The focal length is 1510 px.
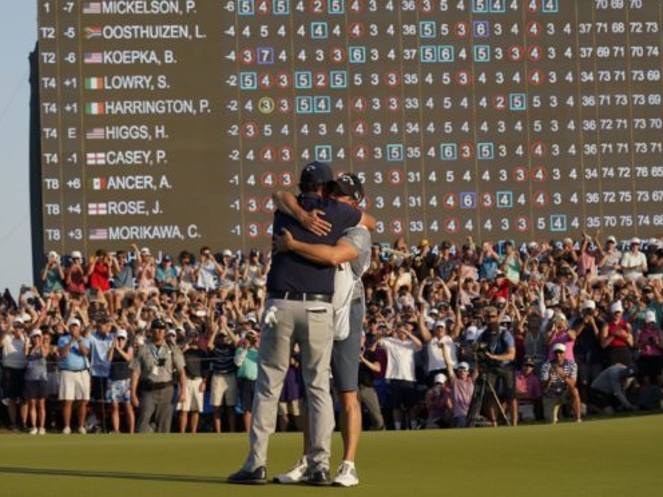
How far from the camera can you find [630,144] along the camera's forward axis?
32.9 m

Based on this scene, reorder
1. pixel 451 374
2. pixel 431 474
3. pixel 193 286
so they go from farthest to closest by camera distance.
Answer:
pixel 193 286 → pixel 451 374 → pixel 431 474

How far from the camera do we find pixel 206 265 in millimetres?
30740

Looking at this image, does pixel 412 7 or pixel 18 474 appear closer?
pixel 18 474

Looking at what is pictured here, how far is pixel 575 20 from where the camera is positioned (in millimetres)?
32865

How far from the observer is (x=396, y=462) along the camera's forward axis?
41.0ft

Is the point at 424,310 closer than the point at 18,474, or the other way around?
the point at 18,474

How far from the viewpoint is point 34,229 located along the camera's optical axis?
33992 mm

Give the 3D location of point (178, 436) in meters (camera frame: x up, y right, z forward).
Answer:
(-2.27, -1.85, 18.31)

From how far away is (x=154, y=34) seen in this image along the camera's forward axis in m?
32.3

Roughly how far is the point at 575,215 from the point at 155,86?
944cm

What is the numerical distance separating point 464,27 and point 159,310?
10.4 metres

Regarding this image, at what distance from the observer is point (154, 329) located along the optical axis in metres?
23.6

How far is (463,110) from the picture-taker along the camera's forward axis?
32.7m

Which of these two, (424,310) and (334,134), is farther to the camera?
(334,134)

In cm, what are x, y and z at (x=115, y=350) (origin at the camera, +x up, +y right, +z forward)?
(-168, -354, 2484)

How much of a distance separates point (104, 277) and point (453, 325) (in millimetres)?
7869

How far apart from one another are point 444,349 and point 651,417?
6489mm

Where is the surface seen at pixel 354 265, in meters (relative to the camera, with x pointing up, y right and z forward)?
(-0.12, 0.17, 10.87)

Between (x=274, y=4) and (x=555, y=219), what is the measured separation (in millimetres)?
7596

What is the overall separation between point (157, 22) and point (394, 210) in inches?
255

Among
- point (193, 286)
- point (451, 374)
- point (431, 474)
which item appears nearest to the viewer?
point (431, 474)

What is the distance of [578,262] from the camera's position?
30.3 metres
